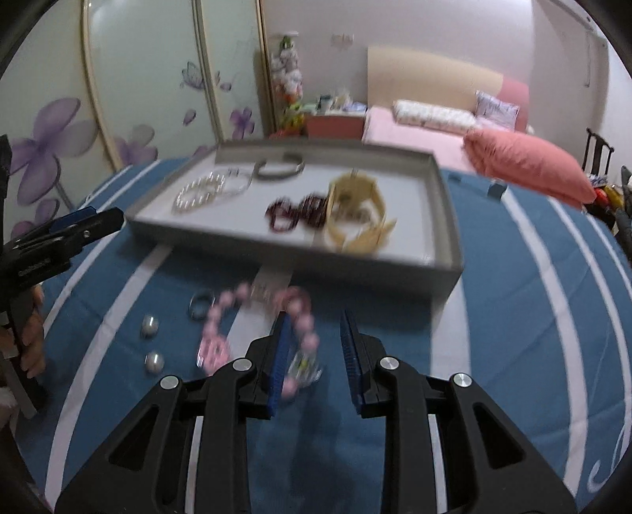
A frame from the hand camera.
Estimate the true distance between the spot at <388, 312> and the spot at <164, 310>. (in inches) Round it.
7
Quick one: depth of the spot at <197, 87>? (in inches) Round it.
42
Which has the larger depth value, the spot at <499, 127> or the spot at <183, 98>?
spot at <499, 127>
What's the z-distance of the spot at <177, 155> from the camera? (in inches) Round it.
43
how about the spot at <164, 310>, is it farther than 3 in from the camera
yep
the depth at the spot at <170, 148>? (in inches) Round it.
40
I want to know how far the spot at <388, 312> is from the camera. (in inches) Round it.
6
